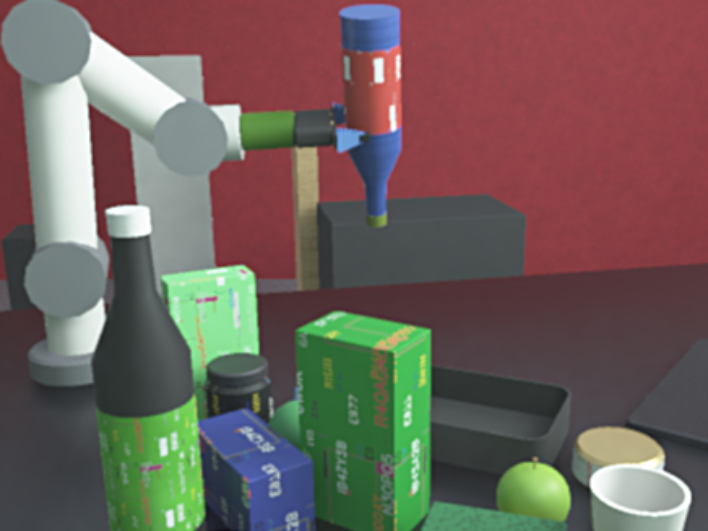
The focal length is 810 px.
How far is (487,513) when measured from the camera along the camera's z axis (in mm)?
670

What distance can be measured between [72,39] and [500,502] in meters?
0.69

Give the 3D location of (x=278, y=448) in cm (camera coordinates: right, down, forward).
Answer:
(-6.7, 16.4, 72.0)

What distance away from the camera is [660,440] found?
2.840 ft

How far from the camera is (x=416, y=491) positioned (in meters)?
0.71

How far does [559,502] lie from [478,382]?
0.907ft

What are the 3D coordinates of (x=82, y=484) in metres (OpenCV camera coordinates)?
(-0.270, 0.218, 0.805)

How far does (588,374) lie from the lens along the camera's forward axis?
3.426 feet

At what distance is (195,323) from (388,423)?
0.921 feet

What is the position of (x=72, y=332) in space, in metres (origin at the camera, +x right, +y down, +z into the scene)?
(-0.361, 0.086, 1.043)

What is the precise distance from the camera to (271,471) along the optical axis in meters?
0.68

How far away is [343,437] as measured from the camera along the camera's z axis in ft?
2.29

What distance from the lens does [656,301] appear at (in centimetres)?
133.2

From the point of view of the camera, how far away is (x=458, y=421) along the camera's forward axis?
3.001ft

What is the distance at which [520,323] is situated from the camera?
1237mm
